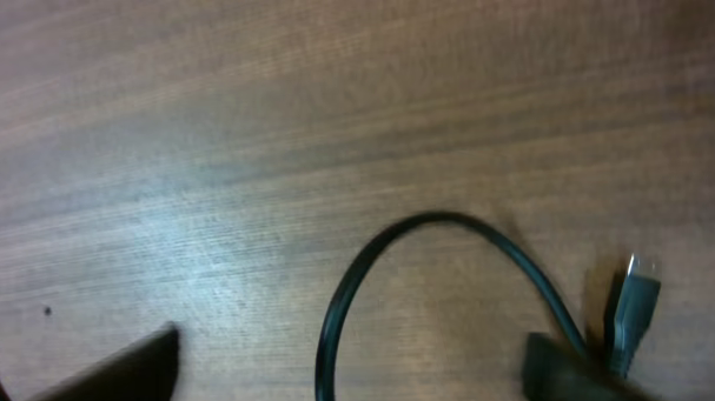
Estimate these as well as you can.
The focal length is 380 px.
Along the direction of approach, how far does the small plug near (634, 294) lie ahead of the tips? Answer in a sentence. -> Projected onto the approach axis, the distance from the fingertips to the small plug near (634, 294) comes to 4.8 cm.
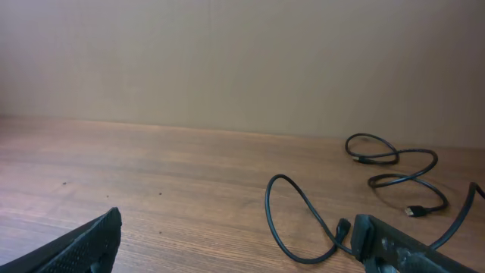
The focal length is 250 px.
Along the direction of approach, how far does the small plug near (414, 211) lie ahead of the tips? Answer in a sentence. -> Projected onto the approach axis, the distance from the fingertips to the small plug near (414, 211) comes to 21.1 cm.
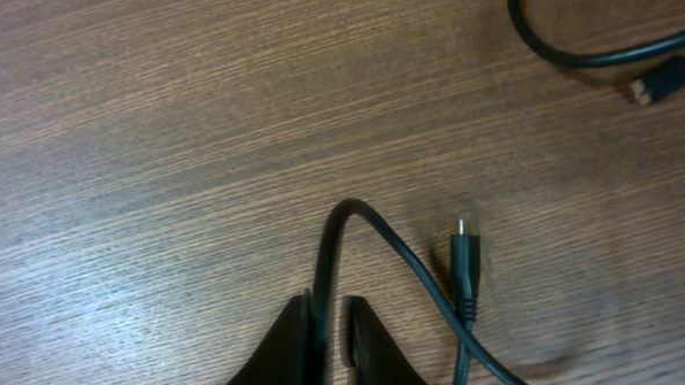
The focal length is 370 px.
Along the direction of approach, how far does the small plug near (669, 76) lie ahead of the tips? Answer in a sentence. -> Projected onto the approach axis, the distance from the fingertips to the small plug near (669, 76) comes to 11.3 cm.
